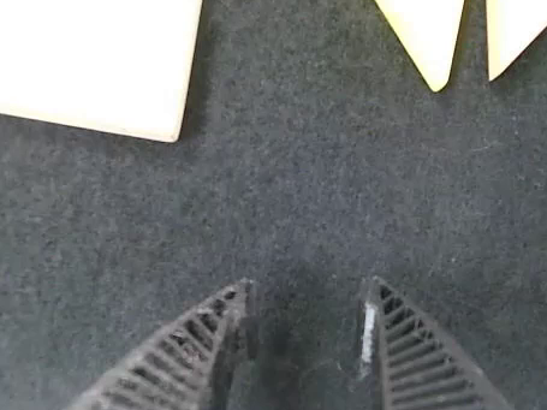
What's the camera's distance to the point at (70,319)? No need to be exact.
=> 14 cm
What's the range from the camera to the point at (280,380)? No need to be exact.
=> 14 cm
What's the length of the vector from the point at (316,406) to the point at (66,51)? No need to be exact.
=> 11 cm
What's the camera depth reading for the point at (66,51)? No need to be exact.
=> 14 cm
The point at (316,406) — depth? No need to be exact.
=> 14 cm
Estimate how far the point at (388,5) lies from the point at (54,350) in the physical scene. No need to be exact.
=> 12 cm
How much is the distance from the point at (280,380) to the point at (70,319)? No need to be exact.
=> 6 cm
